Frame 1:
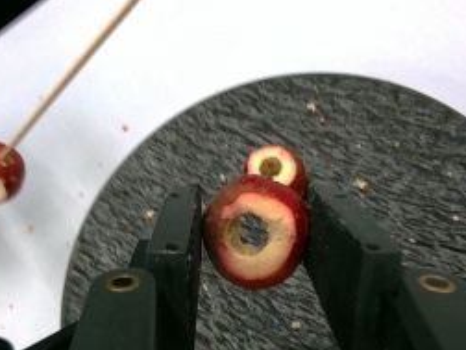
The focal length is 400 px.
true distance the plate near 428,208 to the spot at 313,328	7 centimetres
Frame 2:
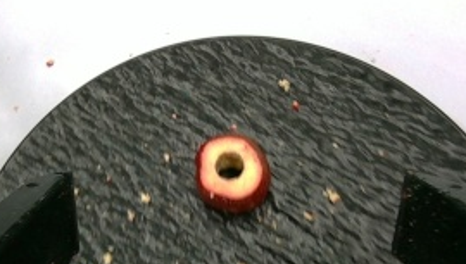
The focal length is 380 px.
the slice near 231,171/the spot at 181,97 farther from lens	the spot at 181,97
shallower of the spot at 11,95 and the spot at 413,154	the spot at 413,154
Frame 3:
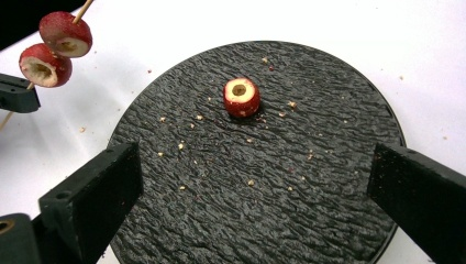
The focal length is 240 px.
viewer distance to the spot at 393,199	8 centimetres
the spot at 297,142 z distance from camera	17 centimetres
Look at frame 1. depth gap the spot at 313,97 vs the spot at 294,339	5 centimetres
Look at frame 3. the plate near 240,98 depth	18 centimetres
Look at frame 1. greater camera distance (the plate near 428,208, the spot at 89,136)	the spot at 89,136
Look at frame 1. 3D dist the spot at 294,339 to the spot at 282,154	8 centimetres
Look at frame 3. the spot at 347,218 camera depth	13 centimetres
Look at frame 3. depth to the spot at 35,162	23 centimetres
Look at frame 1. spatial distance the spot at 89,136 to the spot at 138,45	10 centimetres
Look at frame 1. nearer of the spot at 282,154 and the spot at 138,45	the spot at 282,154
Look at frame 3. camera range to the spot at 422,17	22 centimetres
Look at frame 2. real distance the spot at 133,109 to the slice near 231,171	6 centimetres
